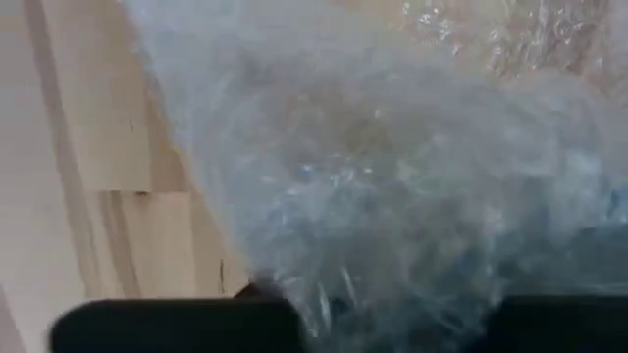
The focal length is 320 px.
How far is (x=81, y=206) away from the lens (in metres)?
0.127

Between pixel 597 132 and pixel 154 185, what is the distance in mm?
170

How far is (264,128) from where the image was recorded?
11.4cm

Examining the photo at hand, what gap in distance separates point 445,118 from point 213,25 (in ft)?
0.283

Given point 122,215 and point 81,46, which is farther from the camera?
point 122,215

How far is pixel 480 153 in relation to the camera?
115 mm

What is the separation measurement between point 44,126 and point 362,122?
11.4 cm

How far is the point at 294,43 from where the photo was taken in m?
0.104

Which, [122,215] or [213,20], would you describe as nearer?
[213,20]

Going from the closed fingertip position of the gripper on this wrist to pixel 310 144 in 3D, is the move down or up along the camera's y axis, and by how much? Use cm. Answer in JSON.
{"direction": "up", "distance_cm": 3.0}

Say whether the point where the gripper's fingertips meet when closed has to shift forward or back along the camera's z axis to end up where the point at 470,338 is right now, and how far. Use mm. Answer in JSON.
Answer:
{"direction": "back", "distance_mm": 70}

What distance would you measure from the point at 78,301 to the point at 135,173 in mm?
73

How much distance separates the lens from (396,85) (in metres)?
0.113

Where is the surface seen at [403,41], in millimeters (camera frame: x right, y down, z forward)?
(31, -46, 107)

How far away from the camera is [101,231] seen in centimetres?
13.2

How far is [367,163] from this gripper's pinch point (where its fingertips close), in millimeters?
25

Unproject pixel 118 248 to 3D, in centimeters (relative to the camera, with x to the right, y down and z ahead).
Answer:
(-8.4, 3.1, 13.6)

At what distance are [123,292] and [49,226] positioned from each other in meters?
0.042

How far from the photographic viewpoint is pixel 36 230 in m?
0.128

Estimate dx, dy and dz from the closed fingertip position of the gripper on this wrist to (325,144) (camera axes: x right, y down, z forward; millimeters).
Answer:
(-6, -30, 5)

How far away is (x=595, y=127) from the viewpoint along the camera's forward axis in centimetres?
11.7

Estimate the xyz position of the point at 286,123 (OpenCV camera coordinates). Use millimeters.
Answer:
(-10, -19, 114)

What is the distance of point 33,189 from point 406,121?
144 millimetres

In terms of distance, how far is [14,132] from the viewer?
0.112 metres
